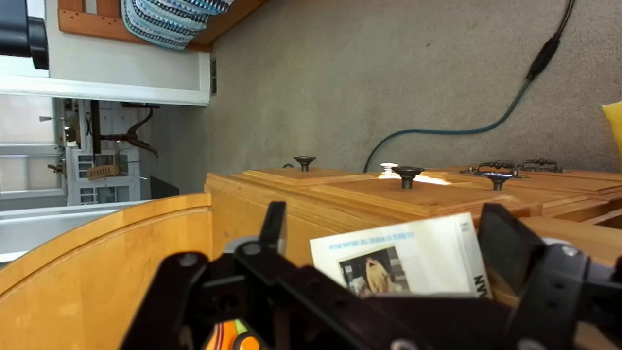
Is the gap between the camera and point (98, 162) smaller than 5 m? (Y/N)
N

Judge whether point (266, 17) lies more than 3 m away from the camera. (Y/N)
N

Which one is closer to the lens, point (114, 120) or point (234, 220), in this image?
point (234, 220)

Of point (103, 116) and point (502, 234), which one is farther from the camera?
point (103, 116)

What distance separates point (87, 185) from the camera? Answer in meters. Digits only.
5.86

